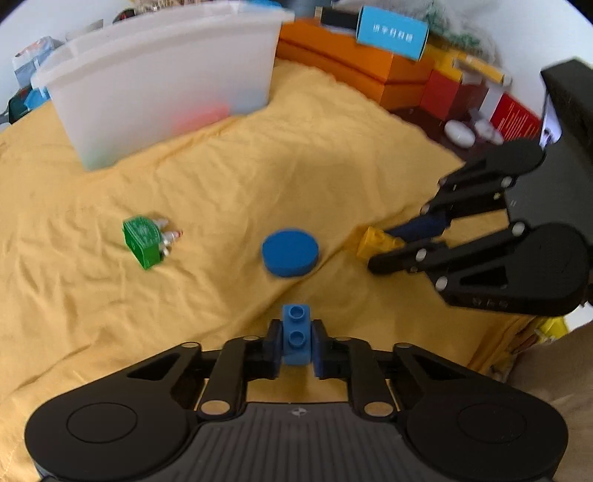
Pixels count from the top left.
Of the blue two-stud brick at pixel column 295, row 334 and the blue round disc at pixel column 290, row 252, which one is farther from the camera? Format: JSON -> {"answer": "blue round disc"}
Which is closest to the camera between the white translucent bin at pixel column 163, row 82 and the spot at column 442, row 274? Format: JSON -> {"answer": "spot at column 442, row 274"}
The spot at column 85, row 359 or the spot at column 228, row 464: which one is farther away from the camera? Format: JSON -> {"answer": "spot at column 85, row 359"}
